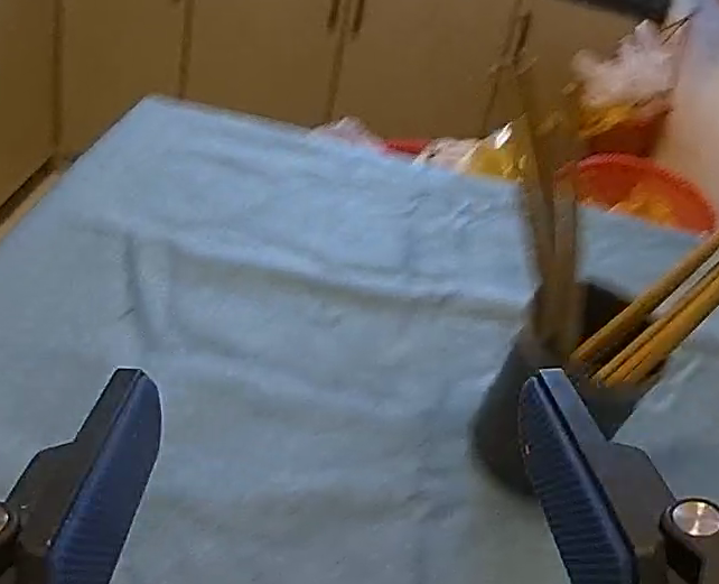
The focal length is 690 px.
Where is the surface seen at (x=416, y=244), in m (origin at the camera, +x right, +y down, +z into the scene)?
(0.045, -0.037, 0.549)

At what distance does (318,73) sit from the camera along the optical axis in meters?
1.555

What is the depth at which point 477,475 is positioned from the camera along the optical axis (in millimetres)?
377

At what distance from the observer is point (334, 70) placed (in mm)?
1545

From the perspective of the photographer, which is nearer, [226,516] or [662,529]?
[662,529]

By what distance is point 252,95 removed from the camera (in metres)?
1.608

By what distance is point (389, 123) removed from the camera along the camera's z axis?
1613 mm

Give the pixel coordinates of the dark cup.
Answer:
(505,418)

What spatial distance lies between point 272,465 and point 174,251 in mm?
189

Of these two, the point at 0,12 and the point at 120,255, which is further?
the point at 0,12

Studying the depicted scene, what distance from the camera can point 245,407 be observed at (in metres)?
0.383

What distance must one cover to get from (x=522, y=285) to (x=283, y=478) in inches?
10.49

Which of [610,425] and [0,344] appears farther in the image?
[0,344]

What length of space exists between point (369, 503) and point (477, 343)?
0.526 ft

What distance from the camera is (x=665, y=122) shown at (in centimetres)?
130.2

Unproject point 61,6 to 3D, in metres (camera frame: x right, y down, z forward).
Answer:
(-0.753, -0.699, 1.504)

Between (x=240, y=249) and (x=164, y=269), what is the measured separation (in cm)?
6.1

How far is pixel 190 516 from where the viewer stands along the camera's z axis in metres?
0.320
